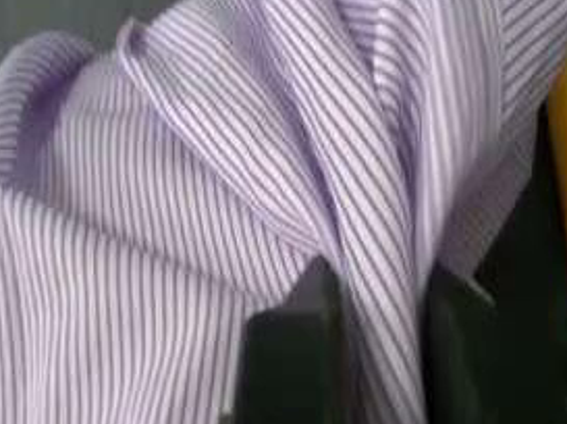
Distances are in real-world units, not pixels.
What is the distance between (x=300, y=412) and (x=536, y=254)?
0.12 metres

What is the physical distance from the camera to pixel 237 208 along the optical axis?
0.16 meters

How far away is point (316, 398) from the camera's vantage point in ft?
0.32

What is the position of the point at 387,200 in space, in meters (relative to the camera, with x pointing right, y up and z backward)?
(0.020, 0.001, -0.131)

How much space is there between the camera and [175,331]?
0.484ft

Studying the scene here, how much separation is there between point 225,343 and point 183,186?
0.114 feet

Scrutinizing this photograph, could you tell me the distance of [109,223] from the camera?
0.17m

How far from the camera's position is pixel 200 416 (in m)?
0.14

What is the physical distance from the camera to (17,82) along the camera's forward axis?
189 millimetres

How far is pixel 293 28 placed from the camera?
0.519 feet

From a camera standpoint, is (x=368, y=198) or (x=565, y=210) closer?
(x=368, y=198)

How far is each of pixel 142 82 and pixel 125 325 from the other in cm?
4.9

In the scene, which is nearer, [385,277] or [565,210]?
[385,277]

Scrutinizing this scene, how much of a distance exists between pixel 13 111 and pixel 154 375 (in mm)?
75

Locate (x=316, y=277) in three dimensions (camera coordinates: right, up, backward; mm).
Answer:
(6, -9, -126)

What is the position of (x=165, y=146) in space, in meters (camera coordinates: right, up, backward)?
(-0.029, 0.012, -0.170)

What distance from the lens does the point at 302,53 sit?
0.15 meters

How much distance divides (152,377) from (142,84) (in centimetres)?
5.8

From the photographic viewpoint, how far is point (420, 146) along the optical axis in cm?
13.7

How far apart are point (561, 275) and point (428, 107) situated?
0.08m
